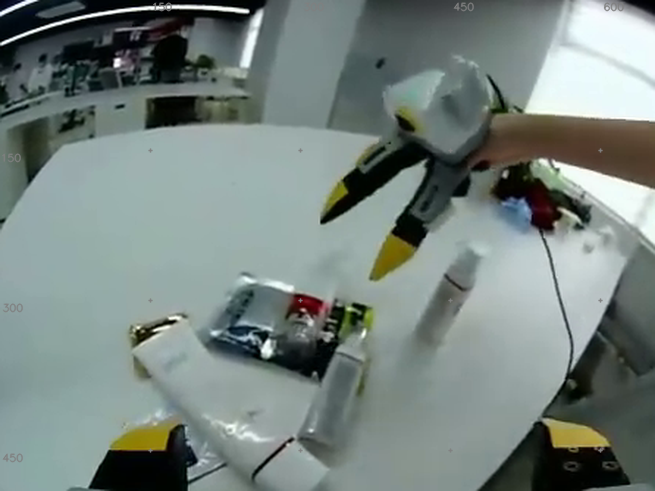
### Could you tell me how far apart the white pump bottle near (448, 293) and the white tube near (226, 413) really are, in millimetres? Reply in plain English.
The distance of the white pump bottle near (448, 293) from the white tube near (226, 413) is about 228 millimetres.

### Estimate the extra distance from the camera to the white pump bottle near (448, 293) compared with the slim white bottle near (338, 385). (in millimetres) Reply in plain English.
Measured from the camera, the white pump bottle near (448, 293) sits behind the slim white bottle near (338, 385) by 69 millimetres.

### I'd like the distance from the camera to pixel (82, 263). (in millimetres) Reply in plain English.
The distance from the camera to pixel (82, 263) is 309 millimetres.

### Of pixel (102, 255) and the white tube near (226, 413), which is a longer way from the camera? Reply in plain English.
Of the pair pixel (102, 255) and the white tube near (226, 413), the one farther out is pixel (102, 255).

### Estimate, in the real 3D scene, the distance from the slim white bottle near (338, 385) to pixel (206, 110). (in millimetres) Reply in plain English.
The vector from the slim white bottle near (338, 385) to pixel (206, 110) has a length of 3920 millimetres.

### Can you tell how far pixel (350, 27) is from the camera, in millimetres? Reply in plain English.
The depth of pixel (350, 27) is 2398 millimetres.

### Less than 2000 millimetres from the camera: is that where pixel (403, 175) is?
Yes

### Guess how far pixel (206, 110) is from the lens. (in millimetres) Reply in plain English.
Pixel (206, 110) is at a depth of 3369 millimetres.

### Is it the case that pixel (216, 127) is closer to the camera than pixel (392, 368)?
No

